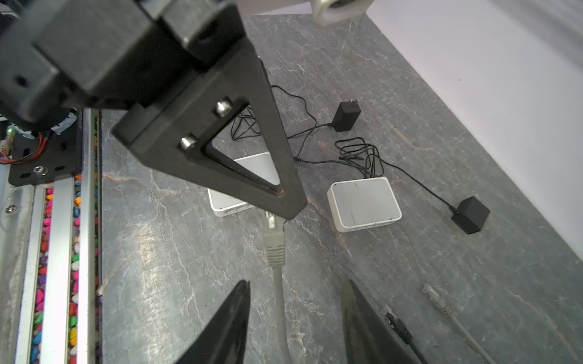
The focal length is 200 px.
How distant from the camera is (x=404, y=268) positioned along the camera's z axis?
0.301 m

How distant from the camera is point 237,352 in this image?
0.078 meters

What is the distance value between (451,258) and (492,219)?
13.2cm

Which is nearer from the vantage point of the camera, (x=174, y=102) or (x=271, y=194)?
(x=174, y=102)

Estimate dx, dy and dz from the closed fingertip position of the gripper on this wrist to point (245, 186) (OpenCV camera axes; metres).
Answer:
(-0.023, -0.045, 0.008)

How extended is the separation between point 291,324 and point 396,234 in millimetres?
199

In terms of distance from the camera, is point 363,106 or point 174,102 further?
point 363,106

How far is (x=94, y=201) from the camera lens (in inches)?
10.89

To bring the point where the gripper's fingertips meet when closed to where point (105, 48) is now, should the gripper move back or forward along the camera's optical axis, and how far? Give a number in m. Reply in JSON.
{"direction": "back", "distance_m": 0.039}

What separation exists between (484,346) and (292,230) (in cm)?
29.1

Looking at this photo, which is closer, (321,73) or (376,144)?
(376,144)

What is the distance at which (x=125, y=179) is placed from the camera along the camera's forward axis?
0.292 meters

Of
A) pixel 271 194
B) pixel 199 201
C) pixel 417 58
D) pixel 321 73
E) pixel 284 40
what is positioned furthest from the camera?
pixel 417 58

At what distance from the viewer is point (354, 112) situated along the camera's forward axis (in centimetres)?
36.6

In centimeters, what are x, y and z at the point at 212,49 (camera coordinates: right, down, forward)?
(-2.8, -4.0, 7.0)

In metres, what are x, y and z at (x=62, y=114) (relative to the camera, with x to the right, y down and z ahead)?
(-0.336, -0.081, 0.295)

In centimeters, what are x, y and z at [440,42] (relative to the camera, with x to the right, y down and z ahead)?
(36.1, -30.8, 50.6)

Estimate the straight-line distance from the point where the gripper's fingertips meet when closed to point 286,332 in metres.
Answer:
0.193

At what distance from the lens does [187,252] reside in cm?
26.3

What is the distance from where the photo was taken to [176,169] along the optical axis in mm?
89

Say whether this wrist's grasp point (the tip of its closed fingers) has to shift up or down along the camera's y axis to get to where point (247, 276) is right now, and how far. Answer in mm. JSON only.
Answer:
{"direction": "down", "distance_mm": 71}

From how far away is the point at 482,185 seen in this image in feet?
1.320

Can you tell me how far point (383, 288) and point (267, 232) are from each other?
242mm

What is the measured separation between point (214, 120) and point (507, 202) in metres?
0.545

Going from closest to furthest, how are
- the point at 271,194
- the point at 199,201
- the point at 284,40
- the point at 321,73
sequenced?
the point at 271,194, the point at 199,201, the point at 321,73, the point at 284,40

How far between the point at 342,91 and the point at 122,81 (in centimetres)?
45.7

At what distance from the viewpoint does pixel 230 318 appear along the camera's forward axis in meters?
0.068
